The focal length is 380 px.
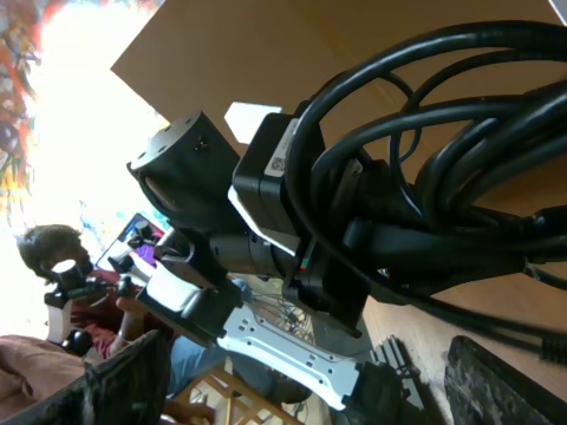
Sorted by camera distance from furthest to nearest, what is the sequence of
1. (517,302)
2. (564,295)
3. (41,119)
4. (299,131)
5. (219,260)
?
1. (41,119)
2. (517,302)
3. (564,295)
4. (219,260)
5. (299,131)

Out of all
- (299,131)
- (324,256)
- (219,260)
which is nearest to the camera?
(299,131)

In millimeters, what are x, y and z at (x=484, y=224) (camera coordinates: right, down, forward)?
(90, 6, 164)

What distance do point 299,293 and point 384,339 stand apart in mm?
652

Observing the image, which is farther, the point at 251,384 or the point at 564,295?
the point at 251,384

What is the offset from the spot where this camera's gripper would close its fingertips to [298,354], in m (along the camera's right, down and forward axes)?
(0.014, 0.158, 0.424)

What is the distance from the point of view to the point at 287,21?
0.836 meters

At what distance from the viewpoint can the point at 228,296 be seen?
539 mm

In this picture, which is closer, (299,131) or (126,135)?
(299,131)

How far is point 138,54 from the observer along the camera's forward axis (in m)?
0.865

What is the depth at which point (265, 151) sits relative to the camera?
0.160 m

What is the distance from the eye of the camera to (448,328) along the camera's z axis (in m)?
0.666

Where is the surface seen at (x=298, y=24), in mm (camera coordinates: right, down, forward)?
(34, -413, 838)

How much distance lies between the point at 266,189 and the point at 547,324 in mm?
570

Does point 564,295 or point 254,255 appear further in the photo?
point 564,295

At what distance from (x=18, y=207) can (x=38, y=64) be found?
0.940 metres

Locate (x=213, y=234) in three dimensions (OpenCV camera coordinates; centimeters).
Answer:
(-4.9, 1.5, 27.5)

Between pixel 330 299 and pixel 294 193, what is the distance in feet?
0.204

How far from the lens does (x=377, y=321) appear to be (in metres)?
0.829

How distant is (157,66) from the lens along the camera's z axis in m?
0.874

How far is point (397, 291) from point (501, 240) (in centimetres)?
5.8

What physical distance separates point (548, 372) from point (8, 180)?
118.56 inches

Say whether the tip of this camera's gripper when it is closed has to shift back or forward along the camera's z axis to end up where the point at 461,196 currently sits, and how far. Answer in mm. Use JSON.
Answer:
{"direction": "forward", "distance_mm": 57}

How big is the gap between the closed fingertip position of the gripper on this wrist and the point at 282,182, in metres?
0.076

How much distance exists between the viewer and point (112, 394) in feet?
0.230

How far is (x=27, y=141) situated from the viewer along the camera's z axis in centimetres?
251.0

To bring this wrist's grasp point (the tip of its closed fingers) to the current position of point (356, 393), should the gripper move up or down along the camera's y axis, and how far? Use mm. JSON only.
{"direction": "down", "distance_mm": 203}
